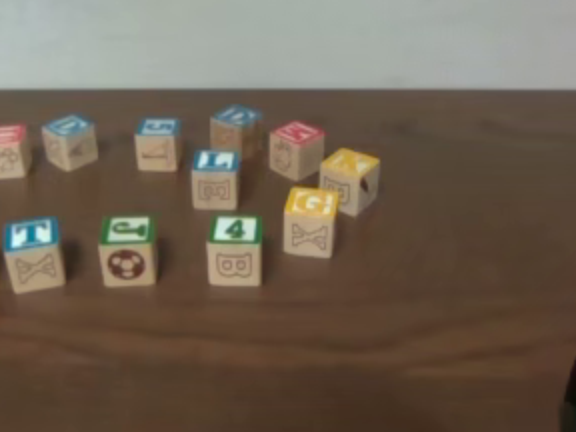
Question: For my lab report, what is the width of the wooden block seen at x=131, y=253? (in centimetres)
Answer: 3.2cm.

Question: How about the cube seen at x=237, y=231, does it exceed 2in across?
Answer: Nope.

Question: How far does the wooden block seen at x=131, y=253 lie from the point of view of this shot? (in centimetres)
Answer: 36.8cm.

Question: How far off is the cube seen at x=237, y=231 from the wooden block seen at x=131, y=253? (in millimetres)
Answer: 61mm.

